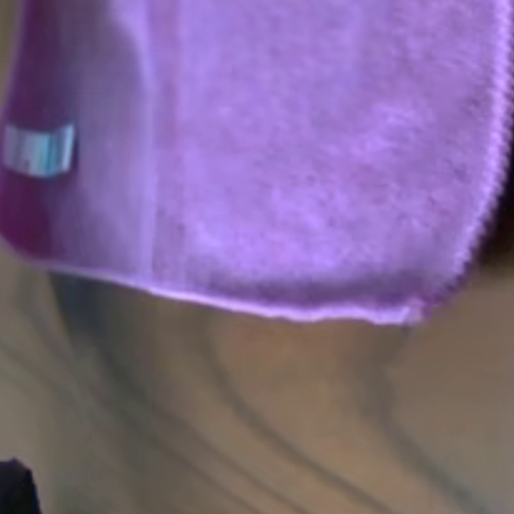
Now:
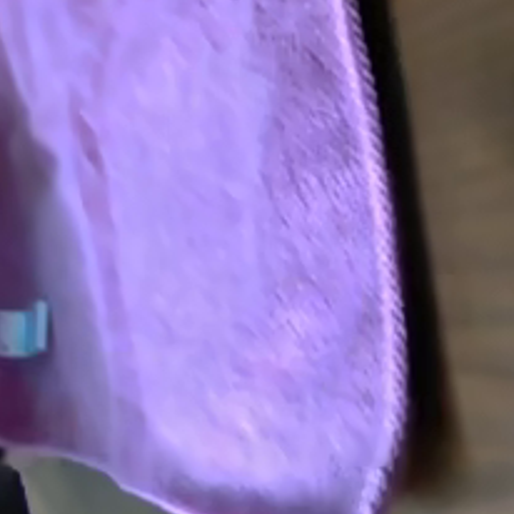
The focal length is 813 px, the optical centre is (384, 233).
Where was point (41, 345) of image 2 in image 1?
[64, 166]
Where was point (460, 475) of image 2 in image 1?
out of view
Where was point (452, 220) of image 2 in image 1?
out of view
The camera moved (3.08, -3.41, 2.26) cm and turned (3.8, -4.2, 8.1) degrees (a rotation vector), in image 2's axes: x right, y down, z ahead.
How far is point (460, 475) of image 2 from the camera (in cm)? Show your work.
Match in image 1: out of view, so can't triangulate
Depth ≈ 14.0 cm
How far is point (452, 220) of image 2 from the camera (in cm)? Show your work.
Match in image 1: out of view, so can't triangulate
Depth ≈ 13.3 cm
